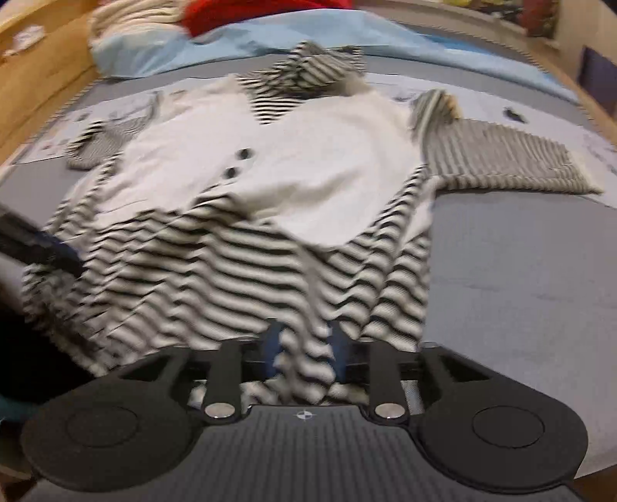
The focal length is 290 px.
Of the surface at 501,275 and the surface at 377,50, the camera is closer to the surface at 501,275.
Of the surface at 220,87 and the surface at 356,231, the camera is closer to the surface at 356,231.
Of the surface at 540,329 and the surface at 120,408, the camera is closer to the surface at 120,408.
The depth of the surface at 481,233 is 279 millimeters.
